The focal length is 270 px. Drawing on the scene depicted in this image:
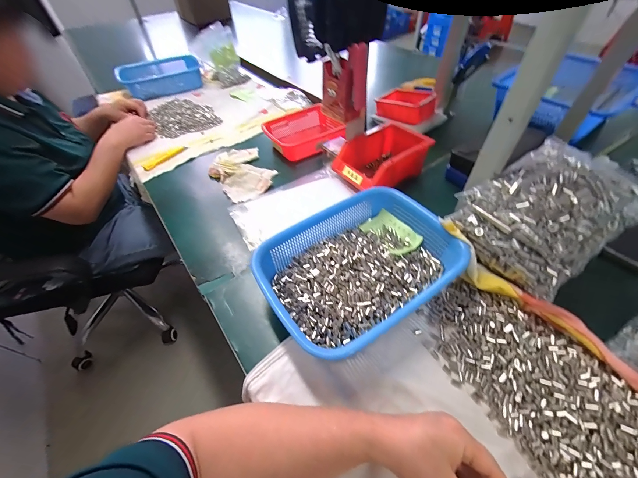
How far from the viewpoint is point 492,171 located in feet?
1.33

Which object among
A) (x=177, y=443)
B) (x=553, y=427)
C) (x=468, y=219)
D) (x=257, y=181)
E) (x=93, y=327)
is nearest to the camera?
(x=177, y=443)

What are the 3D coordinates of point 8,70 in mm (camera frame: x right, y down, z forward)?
(-737, -400, 643)

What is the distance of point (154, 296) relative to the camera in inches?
48.56

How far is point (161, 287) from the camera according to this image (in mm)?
1248

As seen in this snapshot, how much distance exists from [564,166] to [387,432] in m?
0.43

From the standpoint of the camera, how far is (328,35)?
0.43m

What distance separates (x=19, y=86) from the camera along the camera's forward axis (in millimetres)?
673

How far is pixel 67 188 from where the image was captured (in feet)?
2.12

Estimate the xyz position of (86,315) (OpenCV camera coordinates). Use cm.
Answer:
(-94.1, 31.0, 109.4)

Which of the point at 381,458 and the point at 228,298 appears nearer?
the point at 381,458

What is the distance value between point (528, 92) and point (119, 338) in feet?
5.32

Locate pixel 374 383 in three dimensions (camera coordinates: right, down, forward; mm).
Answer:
(69, 180, 337)

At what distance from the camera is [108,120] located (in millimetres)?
839

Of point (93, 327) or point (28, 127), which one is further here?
point (93, 327)

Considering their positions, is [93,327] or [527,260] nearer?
[527,260]

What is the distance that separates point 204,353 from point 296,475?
1048 mm

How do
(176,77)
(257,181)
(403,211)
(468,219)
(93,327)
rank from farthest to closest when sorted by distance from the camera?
(93,327)
(176,77)
(257,181)
(403,211)
(468,219)

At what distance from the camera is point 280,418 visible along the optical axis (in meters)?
0.28

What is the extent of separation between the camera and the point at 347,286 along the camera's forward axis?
40.3cm

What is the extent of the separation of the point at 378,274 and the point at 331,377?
0.16 metres

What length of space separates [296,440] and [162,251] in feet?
2.82

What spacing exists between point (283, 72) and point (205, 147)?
75.32 inches
